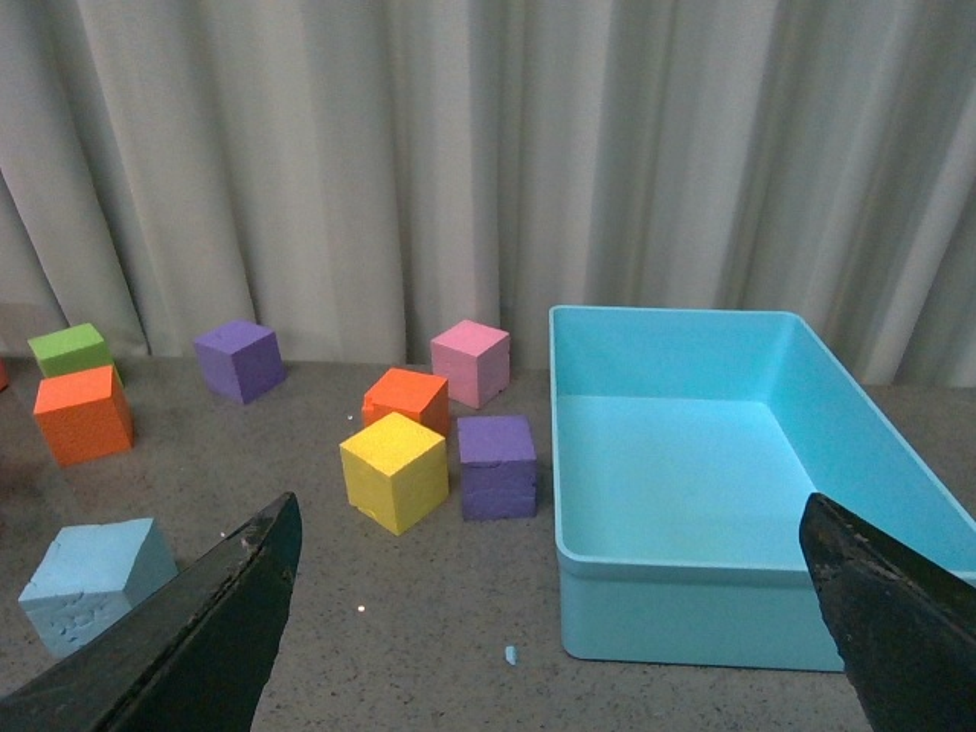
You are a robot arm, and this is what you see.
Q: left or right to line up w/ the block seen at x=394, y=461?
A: left
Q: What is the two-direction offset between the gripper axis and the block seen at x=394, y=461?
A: left: 7.9 cm, down: 21.2 cm
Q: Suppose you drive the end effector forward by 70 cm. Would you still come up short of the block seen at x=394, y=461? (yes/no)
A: no
